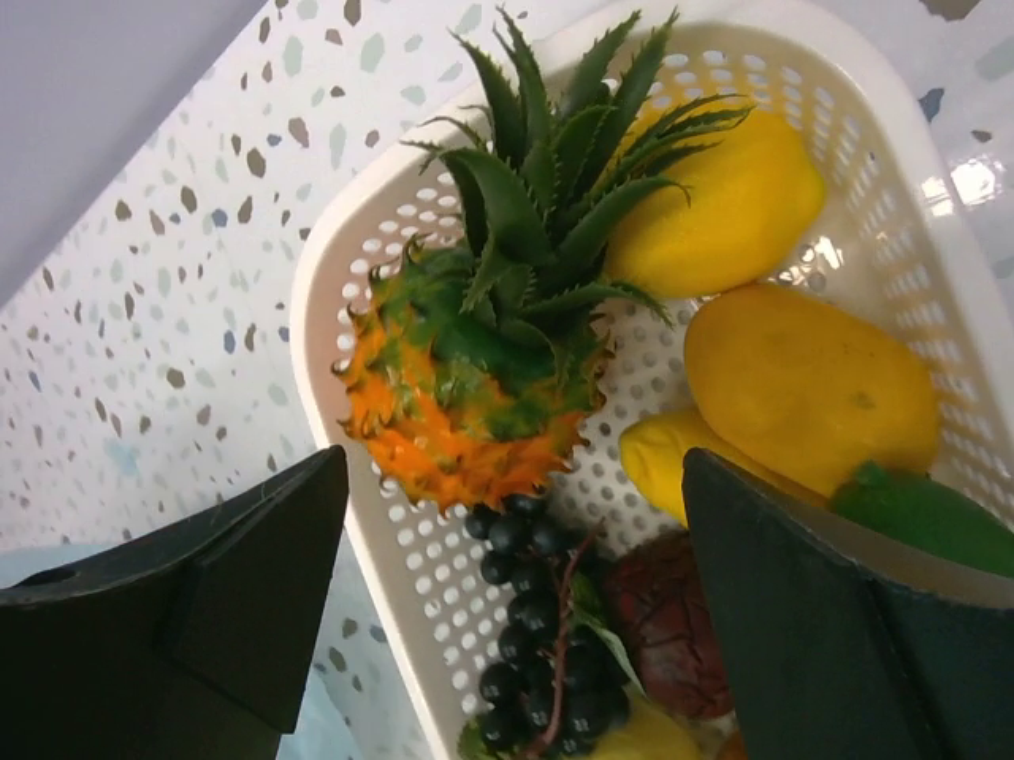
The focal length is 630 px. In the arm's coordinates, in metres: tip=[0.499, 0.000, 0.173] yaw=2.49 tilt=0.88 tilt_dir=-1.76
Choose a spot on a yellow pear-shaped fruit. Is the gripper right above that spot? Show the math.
Yellow pear-shaped fruit: at (653, 444)
Spot straight below the gripper: (671, 397)
Gap right in the picture ≈ 0.004 m
Gap up in the picture ≈ -0.013 m
Picture right, in the arm's axes = (cos(yaw), sin(yaw)) = (cos(2.49), sin(2.49)) = (-0.795, 0.606)
Picture up, in the arm's axes = (-sin(yaw), cos(yaw)) = (-0.606, -0.795)
Move = gap right · picture right + gap up · picture up = 0.004 · (-0.795, 0.606) + (-0.013) · (-0.606, -0.795) = (0.005, 0.013) m
New position = tip + move = (0.499, 0.000) + (0.005, 0.013) = (0.504, 0.013) m
Distance to move = √(0.005² + 0.013²) = 0.014 m
Lined up (within 0.02 m)? 0.014 < 0.02, so yes
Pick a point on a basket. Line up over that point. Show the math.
Basket: at (889, 252)
Spot straight below the gripper: (671, 397)
Gap right in the picture ≈ 0.079 m
Gap up in the picture ≈ 0.056 m
Picture right, in the arm's axes = (cos(yaw), sin(yaw)) = (cos(2.49), sin(2.49)) = (-0.795, 0.606)
Picture up, in the arm's axes = (-sin(yaw), cos(yaw)) = (-0.606, -0.795)
Move = gap right · picture right + gap up · picture up = 0.079 · (-0.795, 0.606) + 0.056 · (-0.606, -0.795) = (-0.097, 0.003) m
New position = tip + move = (0.499, 0.000) + (-0.097, 0.003) = (0.402, 0.003) m
Distance to move = √((-0.097)² + 0.003²) = 0.097 m
Lined up to begin with (within 0.02 m)? 0.097 ≥ 0.02, so no
